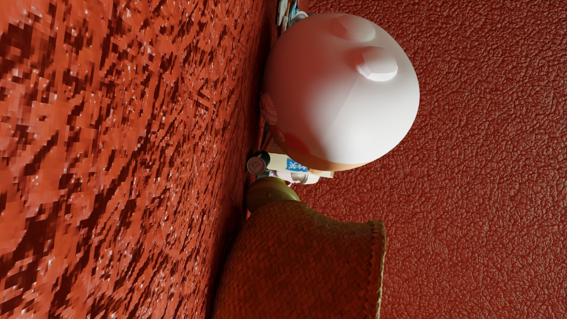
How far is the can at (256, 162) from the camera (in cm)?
67.8
